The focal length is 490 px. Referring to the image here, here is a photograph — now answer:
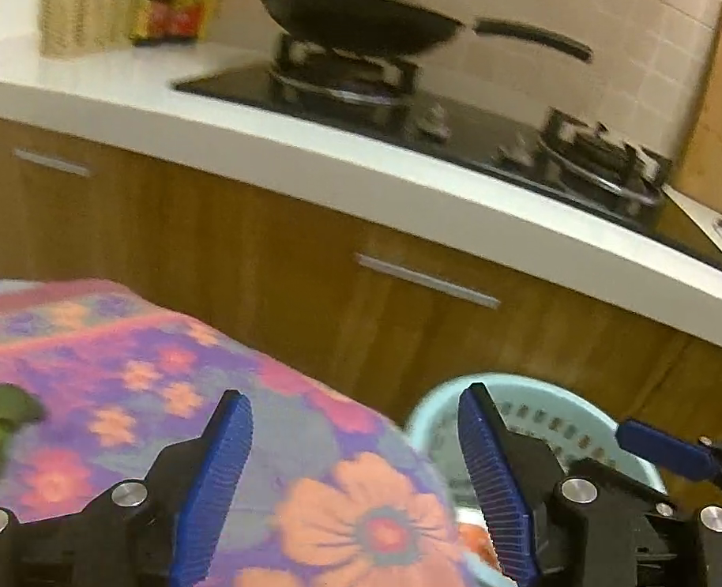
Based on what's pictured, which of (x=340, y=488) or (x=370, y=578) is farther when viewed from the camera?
(x=340, y=488)

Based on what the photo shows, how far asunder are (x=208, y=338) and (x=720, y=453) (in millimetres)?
336

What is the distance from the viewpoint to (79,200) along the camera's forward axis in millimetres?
530

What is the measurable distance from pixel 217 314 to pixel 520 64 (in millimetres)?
739

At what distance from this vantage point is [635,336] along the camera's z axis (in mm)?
454

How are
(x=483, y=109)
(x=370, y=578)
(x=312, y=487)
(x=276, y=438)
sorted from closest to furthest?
(x=370, y=578) < (x=312, y=487) < (x=276, y=438) < (x=483, y=109)

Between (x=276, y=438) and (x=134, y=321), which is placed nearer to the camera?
(x=276, y=438)

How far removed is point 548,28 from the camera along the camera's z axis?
79.8 centimetres

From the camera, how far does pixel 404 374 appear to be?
549 millimetres

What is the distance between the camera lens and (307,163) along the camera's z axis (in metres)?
0.43

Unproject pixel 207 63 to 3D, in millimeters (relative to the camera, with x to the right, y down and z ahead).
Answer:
(-245, -365, 687)

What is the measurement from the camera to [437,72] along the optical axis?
2.936ft

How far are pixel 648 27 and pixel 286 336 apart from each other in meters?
0.89

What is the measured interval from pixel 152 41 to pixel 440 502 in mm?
888

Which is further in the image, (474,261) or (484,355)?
(484,355)

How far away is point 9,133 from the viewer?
50.0 cm

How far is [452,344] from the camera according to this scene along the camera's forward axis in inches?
20.23

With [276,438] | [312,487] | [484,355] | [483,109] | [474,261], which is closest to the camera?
[312,487]

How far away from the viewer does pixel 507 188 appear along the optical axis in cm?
46.7

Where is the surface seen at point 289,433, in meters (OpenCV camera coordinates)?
(-0.045, 0.088, 0.295)

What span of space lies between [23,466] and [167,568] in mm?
237

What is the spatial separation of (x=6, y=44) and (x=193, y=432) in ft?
2.23

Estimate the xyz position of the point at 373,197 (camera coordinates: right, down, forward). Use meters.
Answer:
(0.011, -0.087, 0.432)
